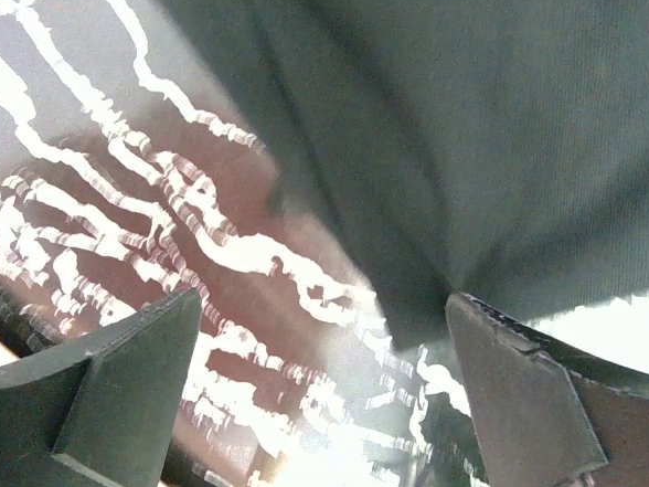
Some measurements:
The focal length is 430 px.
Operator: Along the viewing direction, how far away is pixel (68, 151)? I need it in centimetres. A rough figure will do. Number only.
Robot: 18
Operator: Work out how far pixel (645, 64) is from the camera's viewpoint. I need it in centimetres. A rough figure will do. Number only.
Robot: 12
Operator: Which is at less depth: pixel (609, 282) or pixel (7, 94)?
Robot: pixel (609, 282)
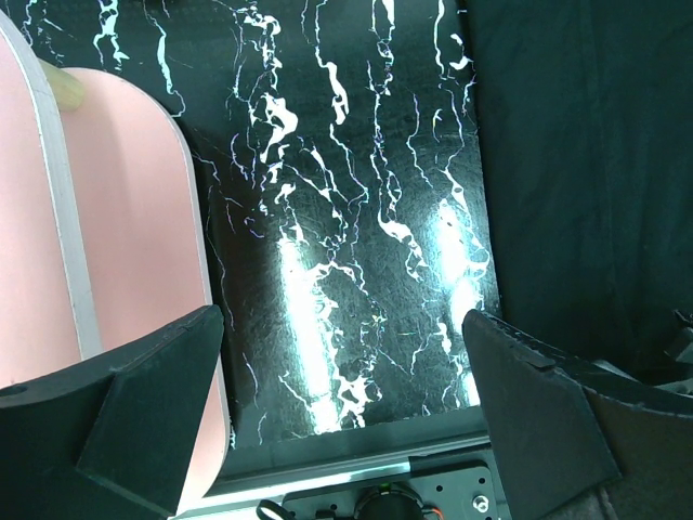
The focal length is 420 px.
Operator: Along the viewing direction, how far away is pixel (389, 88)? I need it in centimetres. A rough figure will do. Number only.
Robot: 36
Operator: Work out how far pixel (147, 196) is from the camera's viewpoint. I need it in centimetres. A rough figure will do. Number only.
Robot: 35
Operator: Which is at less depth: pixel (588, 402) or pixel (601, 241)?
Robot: pixel (588, 402)
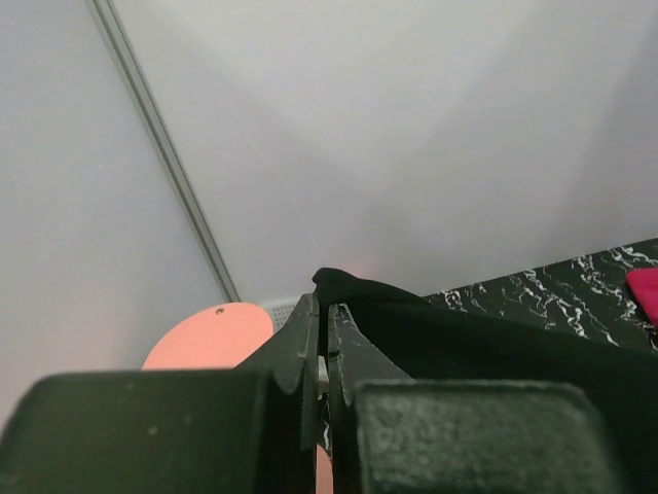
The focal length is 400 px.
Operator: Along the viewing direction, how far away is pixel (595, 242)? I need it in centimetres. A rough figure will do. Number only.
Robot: 103
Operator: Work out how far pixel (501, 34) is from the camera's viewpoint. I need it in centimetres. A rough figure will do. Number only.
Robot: 76
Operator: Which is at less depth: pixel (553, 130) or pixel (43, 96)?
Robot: pixel (43, 96)
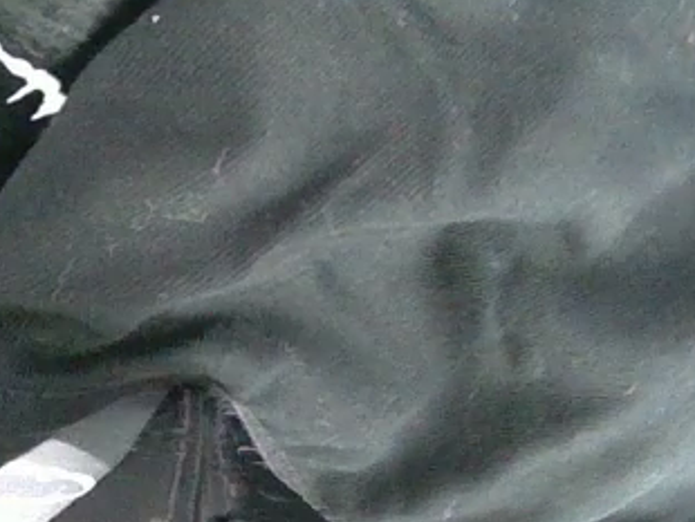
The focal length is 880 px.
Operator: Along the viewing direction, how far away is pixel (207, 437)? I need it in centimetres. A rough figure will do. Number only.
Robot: 12
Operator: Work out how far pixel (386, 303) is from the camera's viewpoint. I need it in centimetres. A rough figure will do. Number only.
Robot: 15
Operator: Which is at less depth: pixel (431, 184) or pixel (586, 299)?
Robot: pixel (431, 184)
